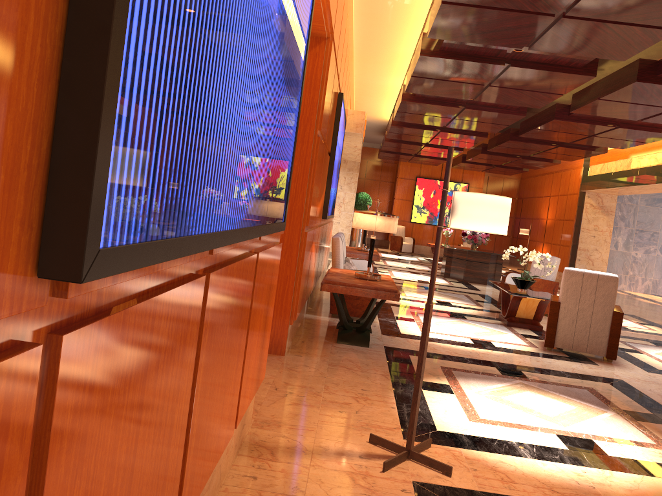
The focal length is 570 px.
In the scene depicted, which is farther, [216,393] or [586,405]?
[586,405]

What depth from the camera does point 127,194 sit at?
81 centimetres

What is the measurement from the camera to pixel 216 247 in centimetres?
136

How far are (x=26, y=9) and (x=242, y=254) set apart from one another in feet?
5.15

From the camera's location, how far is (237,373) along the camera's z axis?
2.25 m

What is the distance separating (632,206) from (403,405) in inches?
608

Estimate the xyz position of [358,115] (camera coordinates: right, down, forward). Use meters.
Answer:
(0.52, -2.08, 10.81)

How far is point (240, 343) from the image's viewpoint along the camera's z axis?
7.27 feet

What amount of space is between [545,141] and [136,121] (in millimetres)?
13041

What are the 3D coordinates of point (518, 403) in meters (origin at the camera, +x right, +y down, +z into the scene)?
(1.40, 1.33, 4.28)

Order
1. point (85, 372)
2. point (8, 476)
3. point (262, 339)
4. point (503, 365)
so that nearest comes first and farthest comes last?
point (8, 476), point (85, 372), point (262, 339), point (503, 365)

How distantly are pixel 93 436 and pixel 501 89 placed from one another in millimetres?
8164

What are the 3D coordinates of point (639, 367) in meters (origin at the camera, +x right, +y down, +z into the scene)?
(3.31, 1.53, 6.15)

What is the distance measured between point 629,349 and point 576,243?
34.0 ft

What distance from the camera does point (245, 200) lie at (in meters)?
1.68

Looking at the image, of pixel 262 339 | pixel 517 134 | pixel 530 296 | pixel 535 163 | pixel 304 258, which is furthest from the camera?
pixel 535 163

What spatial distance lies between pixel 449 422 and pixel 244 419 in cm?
145

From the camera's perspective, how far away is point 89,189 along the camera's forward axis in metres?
0.69

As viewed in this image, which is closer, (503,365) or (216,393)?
(216,393)

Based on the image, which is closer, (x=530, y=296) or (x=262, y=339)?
(x=262, y=339)

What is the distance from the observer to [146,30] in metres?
0.80

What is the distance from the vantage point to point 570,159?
14.5 meters

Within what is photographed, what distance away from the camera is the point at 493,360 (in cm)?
557
